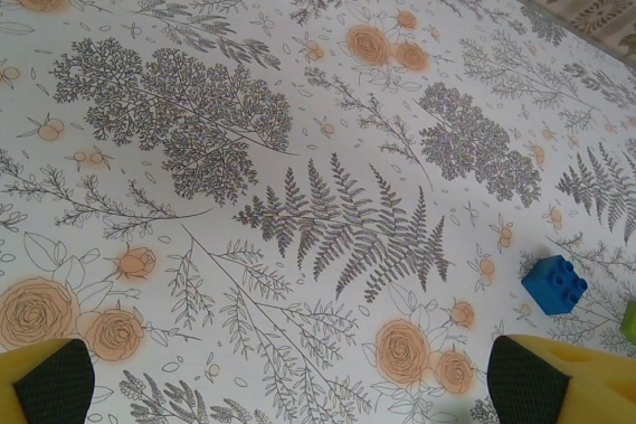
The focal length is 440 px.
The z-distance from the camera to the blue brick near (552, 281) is 31.6 cm.
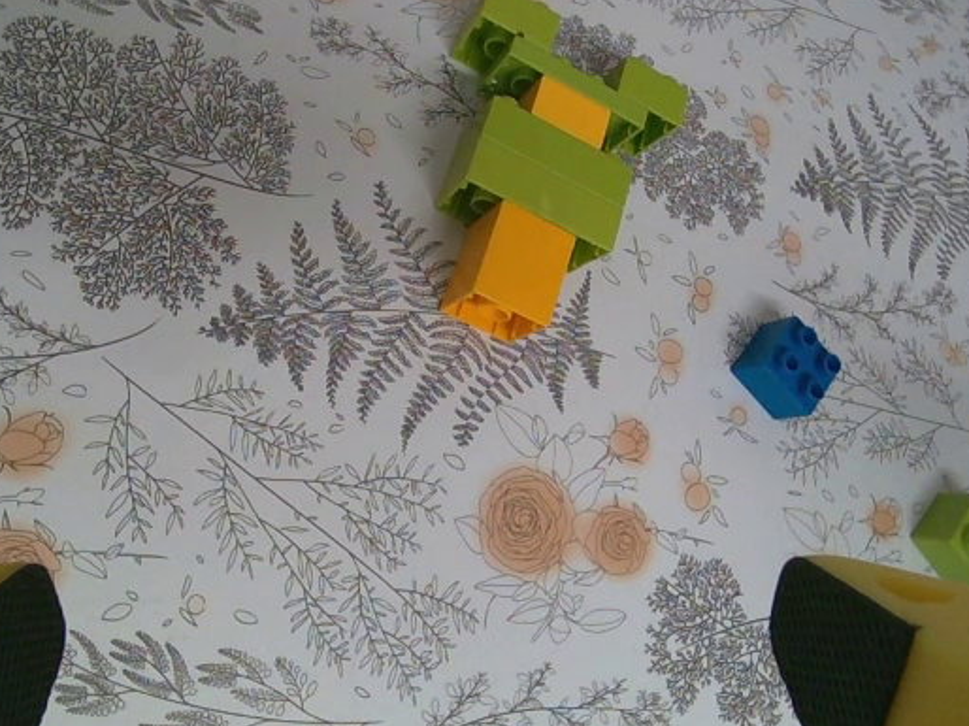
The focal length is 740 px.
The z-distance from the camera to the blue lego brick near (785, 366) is 31.2 cm.
